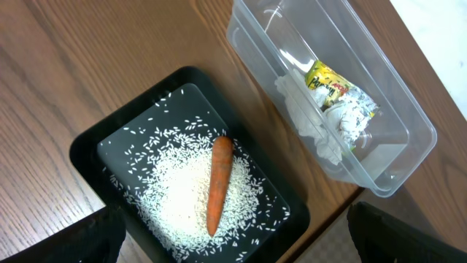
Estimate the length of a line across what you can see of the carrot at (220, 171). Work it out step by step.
True size ≈ 12.6 cm
Endpoints: (215, 231), (224, 136)
Size in the image = sqrt((224 - 215)^2 + (231 - 136)^2) = 95 px
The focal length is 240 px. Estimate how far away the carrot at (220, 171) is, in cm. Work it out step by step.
Depth = focal length * true size / size in the image = 240 * 12.6 / 95 = 31.8 cm
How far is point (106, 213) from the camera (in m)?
0.085
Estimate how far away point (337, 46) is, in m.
0.348
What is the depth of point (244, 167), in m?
0.342
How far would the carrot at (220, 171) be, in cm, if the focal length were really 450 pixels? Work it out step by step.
Depth = focal length * true size / size in the image = 450 * 12.6 / 95 = 59.7 cm
